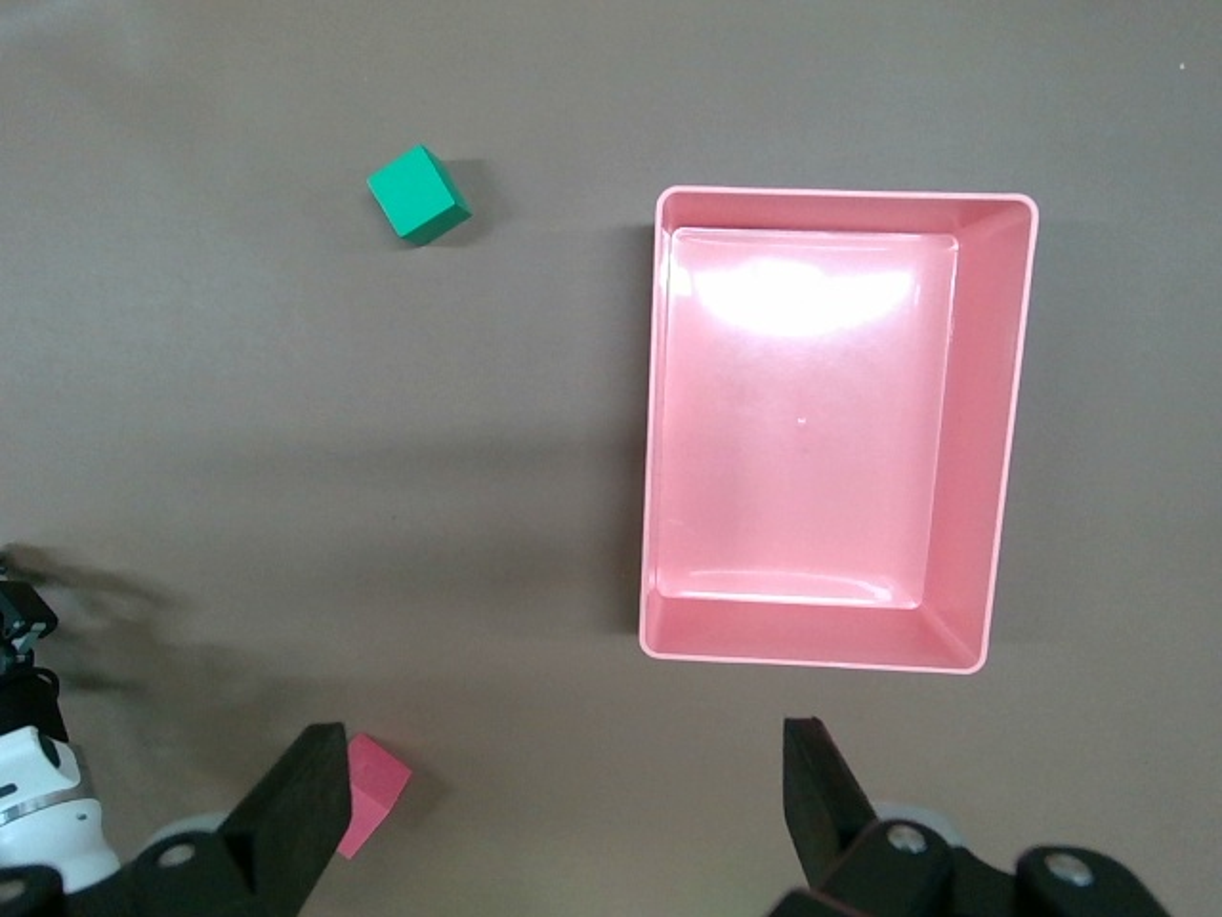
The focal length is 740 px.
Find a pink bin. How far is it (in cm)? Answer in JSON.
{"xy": [837, 329], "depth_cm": 57.8}
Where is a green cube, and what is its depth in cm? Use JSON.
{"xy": [422, 201], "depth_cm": 53.2}
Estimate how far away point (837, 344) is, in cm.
58.0
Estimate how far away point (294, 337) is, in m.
0.605
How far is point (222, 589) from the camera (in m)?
0.647
